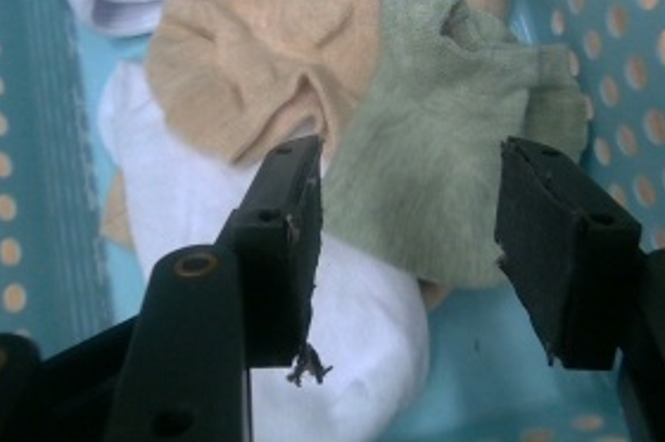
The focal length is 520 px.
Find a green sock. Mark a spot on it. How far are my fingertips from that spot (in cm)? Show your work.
Where the fingertips would meet: at (401, 186), depth ≈ 11.2 cm
Green sock: at (440, 177), depth ≈ 14.9 cm
Ahead = object depth − fingertip depth = 14.9 − 11.2 = 3.7 cm
Right of the fingertips ≈ 1.4 cm
Down from the fingertips ≈ -0.1 cm
Distance = √(ahead² + right² + down²) = √(3.7² + 1.4² + (-0.1)²) = 4.0 cm
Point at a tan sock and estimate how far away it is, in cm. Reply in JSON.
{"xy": [255, 70], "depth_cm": 17.1}
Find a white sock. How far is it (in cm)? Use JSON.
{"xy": [357, 319], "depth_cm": 15.6}
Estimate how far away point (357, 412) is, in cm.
15.1
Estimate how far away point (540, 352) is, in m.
0.170
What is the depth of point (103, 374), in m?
0.064
